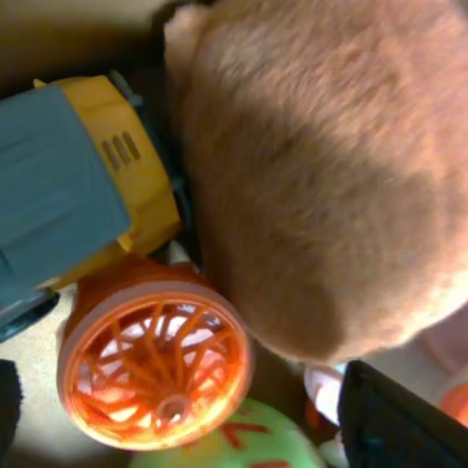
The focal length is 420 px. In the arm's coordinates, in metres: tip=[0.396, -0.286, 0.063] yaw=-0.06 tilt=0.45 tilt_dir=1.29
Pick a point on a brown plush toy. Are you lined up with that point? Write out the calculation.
Brown plush toy: at (352, 122)
Spot straight below the gripper: (164, 372)
Gap right in the image ≈ 0.034 m
Gap up in the image ≈ 0.055 m
Image right, in the arm's axes = (cos(yaw), sin(yaw)) = (cos(-0.06), sin(-0.06)) = (0.998, -0.060)
Image up, in the arm's axes = (-sin(yaw), cos(yaw)) = (0.060, 0.998)
Move = gap right × image right + gap up × image up = 0.034 × (0.998, -0.060) + 0.055 × (0.060, 0.998) = (0.037, 0.053) m
Target = tip + move = (0.396, -0.286) + (0.037, 0.053) = (0.433, -0.233) m
Length of the move = √(0.037² + 0.053²) = 0.065 m
Lined up (within 0.02 m)? 0.065 ≥ 0.02, so no
